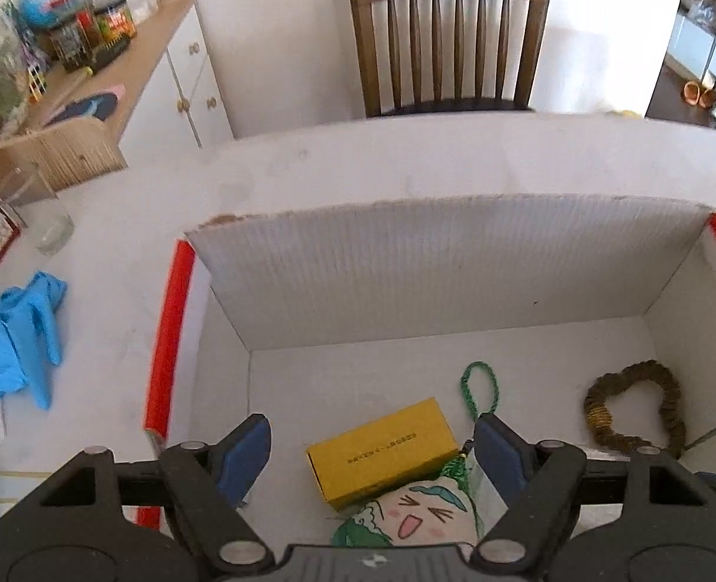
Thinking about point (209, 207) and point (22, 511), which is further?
point (209, 207)

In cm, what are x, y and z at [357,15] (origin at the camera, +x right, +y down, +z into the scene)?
(-0.6, -56.0, 77.4)

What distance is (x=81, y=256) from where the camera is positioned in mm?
347

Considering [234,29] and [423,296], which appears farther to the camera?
[234,29]

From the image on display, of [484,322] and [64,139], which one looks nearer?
[484,322]

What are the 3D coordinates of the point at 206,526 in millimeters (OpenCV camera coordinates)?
(-27, 40, 66)

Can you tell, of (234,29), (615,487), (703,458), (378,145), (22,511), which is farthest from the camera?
(234,29)

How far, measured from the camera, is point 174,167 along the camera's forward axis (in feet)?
1.323

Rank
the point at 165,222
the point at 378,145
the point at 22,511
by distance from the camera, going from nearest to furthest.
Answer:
the point at 22,511
the point at 165,222
the point at 378,145

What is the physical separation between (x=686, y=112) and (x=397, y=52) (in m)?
1.954

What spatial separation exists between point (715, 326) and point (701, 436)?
0.067 meters

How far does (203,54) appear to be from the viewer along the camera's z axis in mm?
814

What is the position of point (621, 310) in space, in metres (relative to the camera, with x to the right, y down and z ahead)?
(0.174, 0.011, 0.257)

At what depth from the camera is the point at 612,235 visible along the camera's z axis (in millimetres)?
201

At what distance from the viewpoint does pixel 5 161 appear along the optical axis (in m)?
0.367

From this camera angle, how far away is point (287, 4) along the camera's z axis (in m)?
0.831

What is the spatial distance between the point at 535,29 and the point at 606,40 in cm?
33.1

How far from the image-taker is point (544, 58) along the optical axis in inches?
39.69

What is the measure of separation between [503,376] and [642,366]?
0.305 ft

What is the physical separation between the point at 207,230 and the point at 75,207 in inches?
12.07

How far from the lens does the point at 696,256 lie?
199mm

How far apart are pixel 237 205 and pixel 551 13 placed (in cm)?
102.4

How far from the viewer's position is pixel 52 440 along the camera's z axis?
24.7 centimetres
